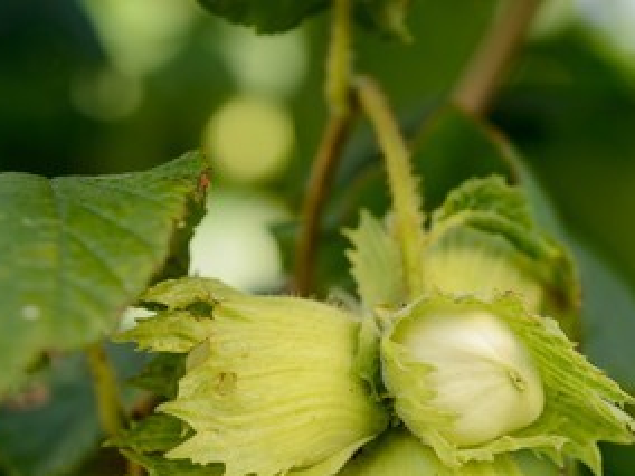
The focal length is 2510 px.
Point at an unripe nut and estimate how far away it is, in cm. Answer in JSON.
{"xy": [472, 374], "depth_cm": 24.3}
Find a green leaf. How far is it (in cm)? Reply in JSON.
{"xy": [602, 282], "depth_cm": 31.2}
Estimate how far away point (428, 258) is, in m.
0.27
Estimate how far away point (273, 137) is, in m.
0.47
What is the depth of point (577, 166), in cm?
41.1
